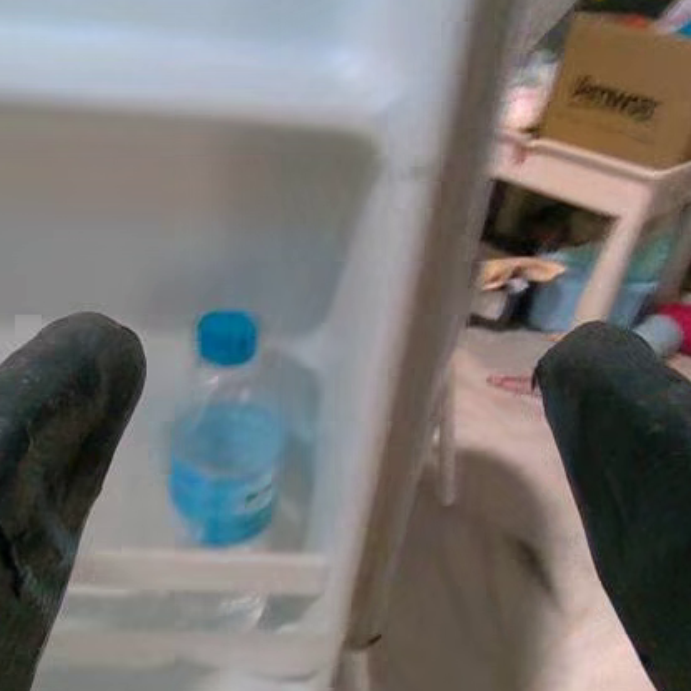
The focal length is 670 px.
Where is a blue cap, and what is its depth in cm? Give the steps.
Location: (227, 333)
Edges: (197, 338), (257, 338)
Apparent size = 257 - 197 = 60 px
Physical size ≈ 2.7 cm
Distance = focal length * physical size / apparent size = 670 * 2.7 / 60 = 30.2 cm
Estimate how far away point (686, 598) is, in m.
0.068
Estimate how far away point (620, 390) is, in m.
0.082
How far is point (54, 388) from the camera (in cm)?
7.6
